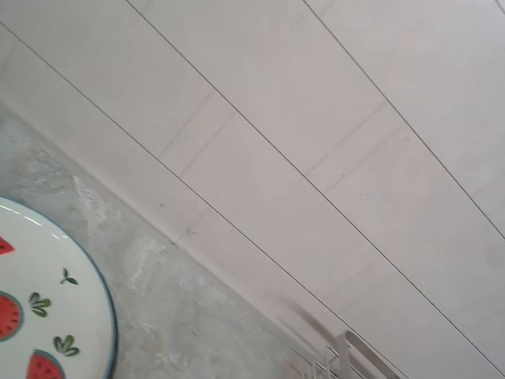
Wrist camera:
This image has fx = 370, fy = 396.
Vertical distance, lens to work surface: 31 cm
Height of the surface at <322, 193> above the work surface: 19 cm
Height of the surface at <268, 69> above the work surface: 25 cm
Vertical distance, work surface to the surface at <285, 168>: 18 cm
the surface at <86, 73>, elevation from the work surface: 9 cm
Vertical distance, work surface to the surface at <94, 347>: 3 cm
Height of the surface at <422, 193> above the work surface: 28 cm
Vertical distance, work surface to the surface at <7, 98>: 0 cm
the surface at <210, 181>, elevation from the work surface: 10 cm
